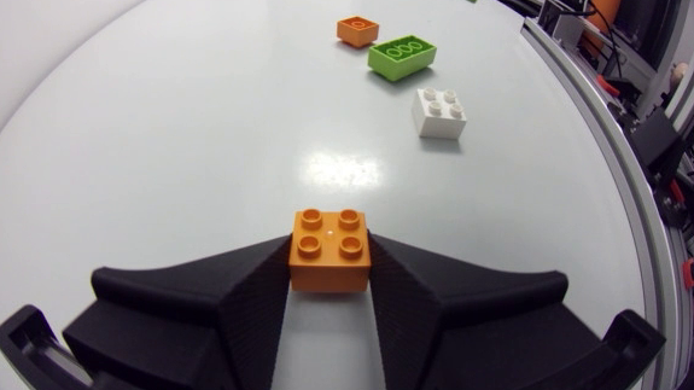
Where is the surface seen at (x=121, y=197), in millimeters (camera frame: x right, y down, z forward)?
(-146, 6, 135)

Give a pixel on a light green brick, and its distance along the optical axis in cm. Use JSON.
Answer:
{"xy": [402, 56], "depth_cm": 21.4}

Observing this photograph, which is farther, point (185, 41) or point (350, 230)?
point (185, 41)

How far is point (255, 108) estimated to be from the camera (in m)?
0.187

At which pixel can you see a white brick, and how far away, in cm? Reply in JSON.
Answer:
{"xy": [439, 112], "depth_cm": 16.8}

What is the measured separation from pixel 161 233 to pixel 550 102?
1.247ft

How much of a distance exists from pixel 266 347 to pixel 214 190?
4.12 inches

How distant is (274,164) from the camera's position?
0.525 feet

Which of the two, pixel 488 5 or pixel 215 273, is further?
pixel 488 5

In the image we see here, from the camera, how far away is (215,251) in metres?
0.126

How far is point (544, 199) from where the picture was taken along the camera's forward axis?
0.162 m

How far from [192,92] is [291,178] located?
132 mm

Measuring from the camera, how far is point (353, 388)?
3.86 inches

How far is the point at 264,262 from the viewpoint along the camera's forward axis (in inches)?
2.92

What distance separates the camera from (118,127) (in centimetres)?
16.8

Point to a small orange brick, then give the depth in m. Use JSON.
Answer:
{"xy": [331, 250], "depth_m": 0.109}

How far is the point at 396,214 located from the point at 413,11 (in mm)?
353

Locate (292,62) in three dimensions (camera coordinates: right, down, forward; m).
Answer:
(-0.049, -0.121, 0.226)

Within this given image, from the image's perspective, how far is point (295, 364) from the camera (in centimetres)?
10.2

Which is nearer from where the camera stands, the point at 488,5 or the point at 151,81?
the point at 151,81
